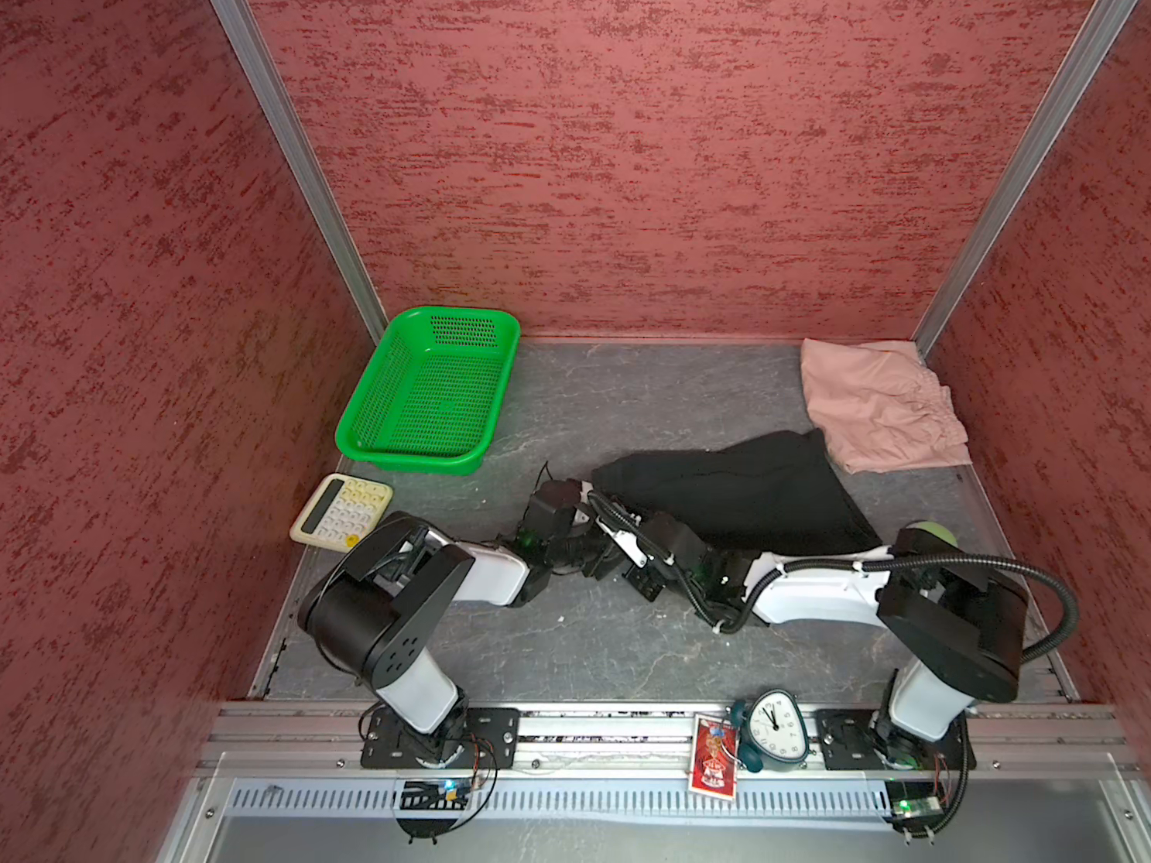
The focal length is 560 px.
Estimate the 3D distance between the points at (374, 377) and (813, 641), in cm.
89.1
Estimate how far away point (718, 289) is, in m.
1.155
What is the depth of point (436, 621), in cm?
50.1
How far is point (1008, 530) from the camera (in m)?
1.008
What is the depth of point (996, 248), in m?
1.038
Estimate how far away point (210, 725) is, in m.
0.758
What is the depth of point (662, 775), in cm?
73.5
